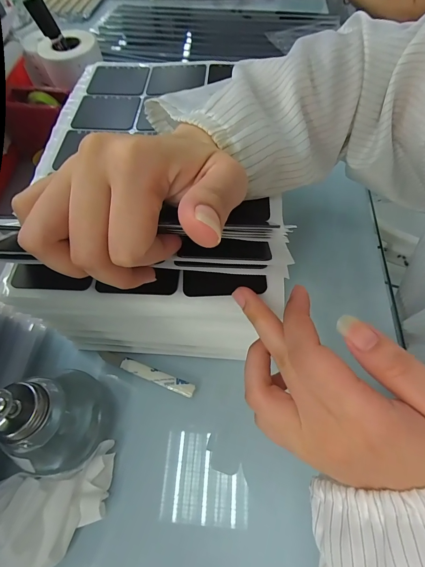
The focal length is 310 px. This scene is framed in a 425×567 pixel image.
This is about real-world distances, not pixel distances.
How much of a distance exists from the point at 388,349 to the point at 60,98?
46.9cm

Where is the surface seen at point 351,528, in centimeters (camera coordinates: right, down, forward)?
(6.8, 12.0, 15.2)

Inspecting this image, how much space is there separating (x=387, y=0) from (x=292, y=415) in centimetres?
93.3

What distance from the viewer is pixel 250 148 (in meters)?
0.185

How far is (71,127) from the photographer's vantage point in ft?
0.905

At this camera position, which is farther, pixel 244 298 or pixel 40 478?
pixel 40 478

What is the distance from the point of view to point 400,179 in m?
0.301

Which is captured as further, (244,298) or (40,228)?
(244,298)

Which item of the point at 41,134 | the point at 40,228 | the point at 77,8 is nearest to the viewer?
the point at 40,228

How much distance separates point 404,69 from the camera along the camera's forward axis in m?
0.235

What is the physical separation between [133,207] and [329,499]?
18.0 centimetres

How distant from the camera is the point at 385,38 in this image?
0.241 metres

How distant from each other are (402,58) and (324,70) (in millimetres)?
58

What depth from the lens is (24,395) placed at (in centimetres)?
22.5

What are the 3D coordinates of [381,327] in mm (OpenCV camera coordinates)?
(230, 59, 421)

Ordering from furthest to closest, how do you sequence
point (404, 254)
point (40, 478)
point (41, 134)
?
point (404, 254) > point (41, 134) > point (40, 478)

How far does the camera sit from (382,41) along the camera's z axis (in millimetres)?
241

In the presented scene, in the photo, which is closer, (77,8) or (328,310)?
(328,310)

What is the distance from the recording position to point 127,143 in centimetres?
13.1

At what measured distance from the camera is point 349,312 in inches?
17.35

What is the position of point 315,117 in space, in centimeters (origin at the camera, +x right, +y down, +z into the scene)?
(7.5, -12.0, 22.4)

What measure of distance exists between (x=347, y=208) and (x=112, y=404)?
1.148ft
